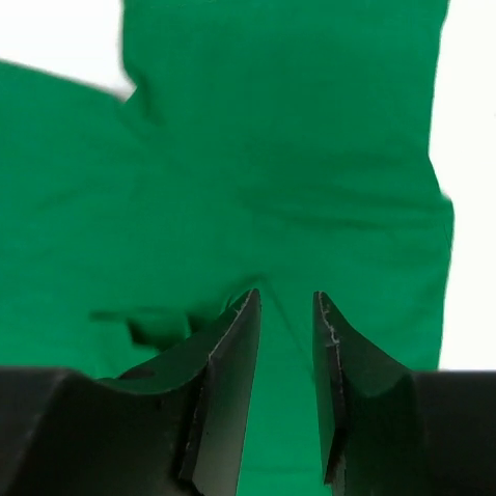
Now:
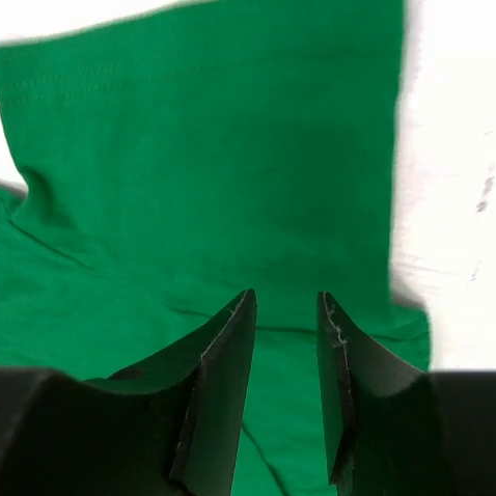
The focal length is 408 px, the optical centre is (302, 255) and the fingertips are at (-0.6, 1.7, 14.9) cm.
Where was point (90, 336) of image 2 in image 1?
[158, 235]
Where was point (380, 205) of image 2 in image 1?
[422, 112]
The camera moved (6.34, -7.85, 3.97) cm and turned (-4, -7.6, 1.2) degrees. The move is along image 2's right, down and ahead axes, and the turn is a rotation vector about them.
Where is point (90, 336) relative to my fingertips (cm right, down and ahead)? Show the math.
Match in image 1: (158, 235)
Lens distortion: small
With the camera's turn undone = (158, 235) rotated by (4, 7.6, -1.2) degrees = (215, 210)
Shift in y = 210 - 336 = -126 px
Pixels from centre = 210 - 255 = -45 px
Depth = (focal length * move down - pixels from centre * move ahead) / shift = (408 * (-7.85) - (-45) * 3.97) / (-126) = (-3202.8 - (-178.65)) / (-126) = -3024.15 / (-126) = 24.0 cm
Right of the camera = (x - centre x) * depth / focal length = (90 - 302) * 24.0 / 408 = -12.5 cm
Down from the camera = (y - centre y) * depth / focal length = (336 - 255) * 24.0 / 408 = 4.8 cm
From the fingertips = (right, down, depth) - fingertips = (-12.5, 4.8, 24.0) - (-0.6, 1.7, 14.9) = (-11.9, 3.1, 9.1) cm
Between the fingers? no
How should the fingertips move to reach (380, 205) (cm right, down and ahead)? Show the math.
Match in image 1: (422, 112)
Lens distortion: small
With the camera's turn undone = (422, 112) rotated by (4, 7.6, -1.2) degrees = (484, 68)
Shift in y = 68 - 205 = -137 px
Pixels from centre = 68 - 255 = -187 px
Depth = (focal length * move down - pixels from centre * move ahead) / shift = (408 * (-7.85) - (-187) * 3.97) / (-137) = (-3202.8 - (-742.39)) / (-137) = -2460.41 / (-137) = 18.0 cm
Right of the camera = (x - centre x) * depth / focal length = (380 - 302) * 18.0 / 408 = 3.4 cm
Down from the camera = (y - centre y) * depth / focal length = (205 - 255) * 18.0 / 408 = -2.2 cm
From the fingertips = (right, down, depth) - fingertips = (3.4, -2.2, 18.0) - (-0.6, 1.7, 14.9) = (4.0, -3.9, 3.1) cm
Between the fingers? no
